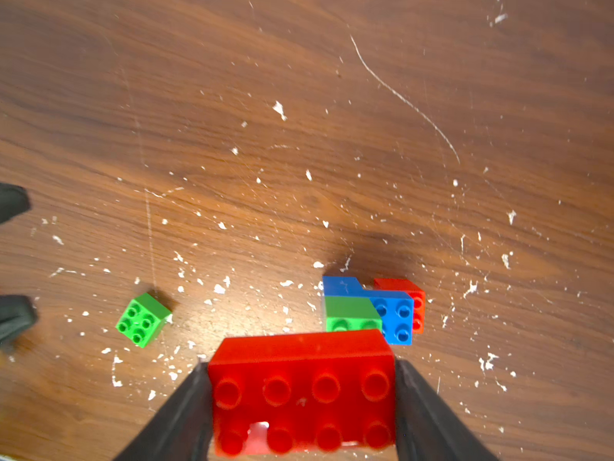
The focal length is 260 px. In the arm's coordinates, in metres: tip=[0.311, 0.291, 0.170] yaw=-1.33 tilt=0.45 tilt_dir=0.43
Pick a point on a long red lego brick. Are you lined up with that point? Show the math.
Long red lego brick: pixel (302, 383)
Where the gripper would land: (297, 379)
Offset right in the picture ≈ 0.003 m
Offset up in the picture ≈ 0.007 m
Picture right, in the arm's axes = (cos(yaw), sin(yaw)) = (cos(-1.33), sin(-1.33)) = (0.238, -0.971)
Picture up, in the arm's axes = (-sin(yaw), cos(yaw)) = (0.971, 0.238)
Move = offset right × picture right + offset up × picture up = 0.003 × (0.238, -0.971) + 0.007 × (0.971, 0.238) = (0.008, -0.001) m
Target = tip + move = (0.311, 0.291) + (0.008, -0.001) = (0.319, 0.290) m
Length of the move = √(0.008² + (-0.001)²) = 0.008 m
Lined up (within 0.02 m)? 0.008 < 0.02, so yes
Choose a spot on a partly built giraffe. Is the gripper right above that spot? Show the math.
Partly built giraffe: pixel (369, 310)
Where the gripper would land: (297, 379)
Offset right in the picture ≈ 0.038 m
Offset up in the picture ≈ 0.005 m
Picture right, in the arm's axes = (cos(yaw), sin(yaw)) = (cos(-1.33), sin(-1.33)) = (0.238, -0.971)
Picture up, in the arm's axes = (-sin(yaw), cos(yaw)) = (0.971, 0.238)
Move = offset right × picture right + offset up × picture up = 0.038 × (0.238, -0.971) + 0.005 × (0.971, 0.238) = (0.014, -0.036) m
Target = tip + move = (0.311, 0.291) + (0.014, -0.036) = (0.325, 0.255) m
Length of the move = √(0.014² + (-0.036)²) = 0.039 m
Lined up (within 0.02 m)? 0.039 ≥ 0.02, so no
